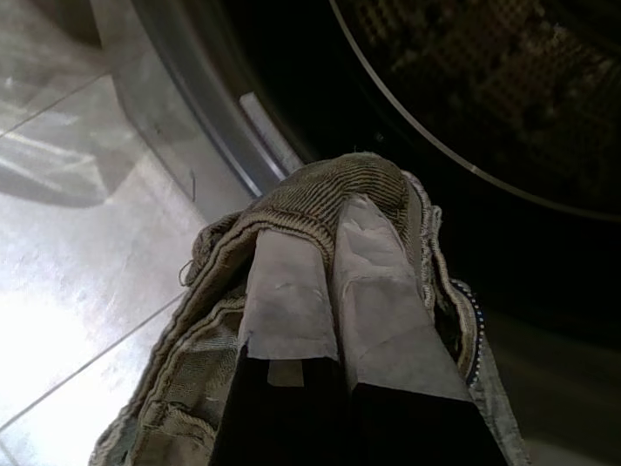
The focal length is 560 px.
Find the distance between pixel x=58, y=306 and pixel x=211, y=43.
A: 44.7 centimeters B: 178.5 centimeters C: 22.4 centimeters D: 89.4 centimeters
A
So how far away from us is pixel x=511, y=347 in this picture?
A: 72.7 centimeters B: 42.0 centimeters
B
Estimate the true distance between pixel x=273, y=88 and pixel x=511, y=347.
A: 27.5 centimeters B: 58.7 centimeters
A
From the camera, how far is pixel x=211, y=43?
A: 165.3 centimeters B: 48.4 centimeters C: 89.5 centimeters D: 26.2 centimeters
B
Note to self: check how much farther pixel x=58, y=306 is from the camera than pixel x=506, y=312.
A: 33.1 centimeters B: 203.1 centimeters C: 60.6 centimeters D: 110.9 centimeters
A
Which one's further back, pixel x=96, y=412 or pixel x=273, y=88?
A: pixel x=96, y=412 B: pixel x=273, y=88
A
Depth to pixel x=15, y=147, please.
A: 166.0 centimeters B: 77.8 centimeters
B
